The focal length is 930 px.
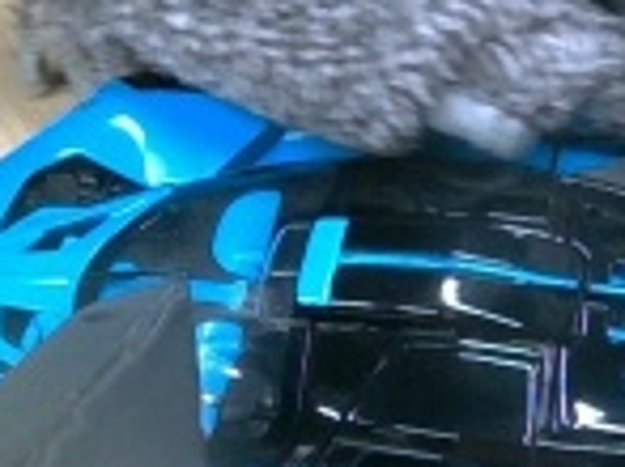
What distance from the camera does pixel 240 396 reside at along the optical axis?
0.104m

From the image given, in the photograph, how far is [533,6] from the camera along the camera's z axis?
11.4 cm

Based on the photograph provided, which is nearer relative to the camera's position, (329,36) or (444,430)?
(444,430)

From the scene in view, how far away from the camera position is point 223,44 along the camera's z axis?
0.403ft

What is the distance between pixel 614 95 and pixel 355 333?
4.6cm

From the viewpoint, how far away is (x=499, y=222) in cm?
10.7

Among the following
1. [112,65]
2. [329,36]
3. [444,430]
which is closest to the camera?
[444,430]

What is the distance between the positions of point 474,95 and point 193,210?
0.128ft

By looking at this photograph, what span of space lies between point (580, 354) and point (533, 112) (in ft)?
0.110

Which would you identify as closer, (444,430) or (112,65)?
(444,430)

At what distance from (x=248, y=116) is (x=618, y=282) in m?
0.057

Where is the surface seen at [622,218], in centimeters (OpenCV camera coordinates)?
(3.7, -0.2, 10.6)

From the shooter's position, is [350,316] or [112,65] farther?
[112,65]

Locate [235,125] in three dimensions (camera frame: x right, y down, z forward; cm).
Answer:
(-1.0, -1.5, 13.1)

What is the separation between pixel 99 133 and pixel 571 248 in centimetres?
6.9

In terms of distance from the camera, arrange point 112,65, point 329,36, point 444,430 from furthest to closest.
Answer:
1. point 112,65
2. point 329,36
3. point 444,430

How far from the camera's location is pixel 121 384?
75 mm

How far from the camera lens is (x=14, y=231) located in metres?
0.128

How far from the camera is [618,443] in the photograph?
0.092m

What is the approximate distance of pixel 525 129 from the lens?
0.378ft

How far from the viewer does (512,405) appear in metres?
0.095

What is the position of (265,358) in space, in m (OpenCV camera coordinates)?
(-0.005, 0.014, 0.105)
